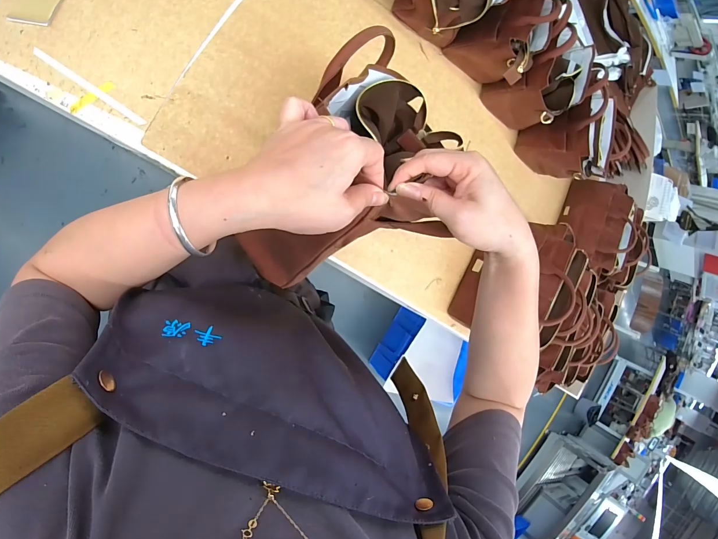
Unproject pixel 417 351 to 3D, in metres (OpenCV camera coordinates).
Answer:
(0.231, 0.315, 1.358)

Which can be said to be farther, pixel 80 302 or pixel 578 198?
pixel 578 198

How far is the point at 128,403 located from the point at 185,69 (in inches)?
18.24

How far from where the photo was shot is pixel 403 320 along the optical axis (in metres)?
1.598

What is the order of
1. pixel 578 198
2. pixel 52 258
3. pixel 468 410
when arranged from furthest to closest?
pixel 578 198 > pixel 468 410 > pixel 52 258

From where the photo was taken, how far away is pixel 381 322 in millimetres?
1602

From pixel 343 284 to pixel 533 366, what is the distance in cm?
119.8

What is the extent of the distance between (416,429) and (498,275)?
151mm

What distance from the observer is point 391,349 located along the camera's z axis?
1497mm

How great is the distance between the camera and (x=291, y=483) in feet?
0.522

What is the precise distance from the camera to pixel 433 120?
62.6 centimetres

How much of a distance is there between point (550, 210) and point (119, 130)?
97.2 cm

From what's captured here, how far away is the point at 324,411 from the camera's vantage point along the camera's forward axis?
0.218m

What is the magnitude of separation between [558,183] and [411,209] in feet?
2.605

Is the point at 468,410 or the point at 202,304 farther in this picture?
the point at 468,410

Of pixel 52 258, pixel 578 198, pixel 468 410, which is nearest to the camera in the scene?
pixel 52 258

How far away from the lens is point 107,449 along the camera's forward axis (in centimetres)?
12.4

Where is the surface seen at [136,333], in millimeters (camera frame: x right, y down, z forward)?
(-133, 41, 185)

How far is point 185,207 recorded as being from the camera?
203 mm

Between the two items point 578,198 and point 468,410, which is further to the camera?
point 578,198

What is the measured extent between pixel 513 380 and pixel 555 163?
558mm

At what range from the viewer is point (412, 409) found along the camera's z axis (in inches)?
12.59

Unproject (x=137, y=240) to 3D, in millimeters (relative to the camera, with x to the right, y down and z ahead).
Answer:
(-145, -19, 203)
